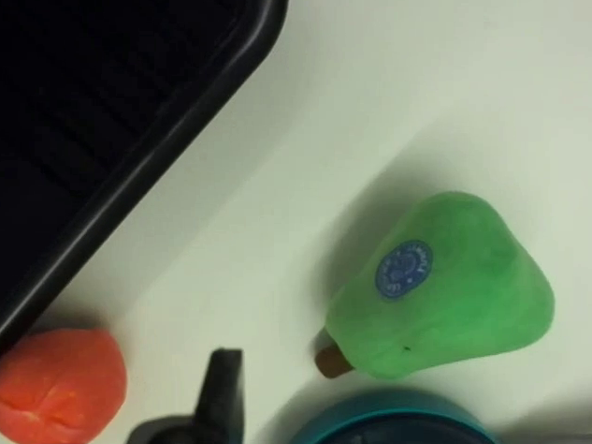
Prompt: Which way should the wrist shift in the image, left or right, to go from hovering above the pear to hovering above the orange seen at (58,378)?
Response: Left

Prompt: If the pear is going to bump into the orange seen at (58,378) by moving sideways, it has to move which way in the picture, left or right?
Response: Left

